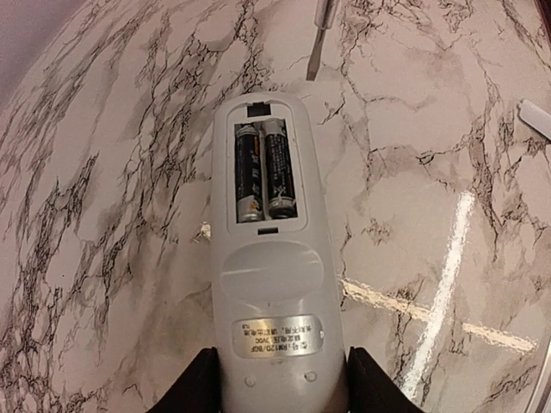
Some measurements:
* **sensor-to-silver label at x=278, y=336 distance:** 82mm.
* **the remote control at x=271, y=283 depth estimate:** 89mm.
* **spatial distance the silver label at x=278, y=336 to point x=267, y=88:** 182mm.
